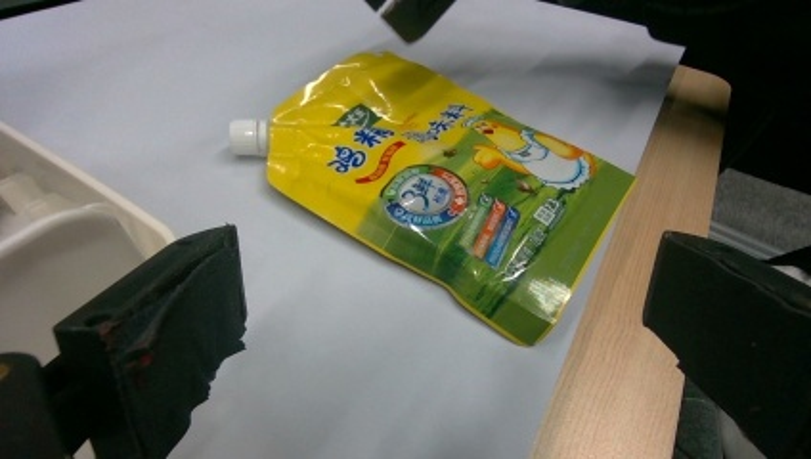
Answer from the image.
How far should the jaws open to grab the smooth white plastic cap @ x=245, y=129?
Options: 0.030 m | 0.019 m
0.019 m
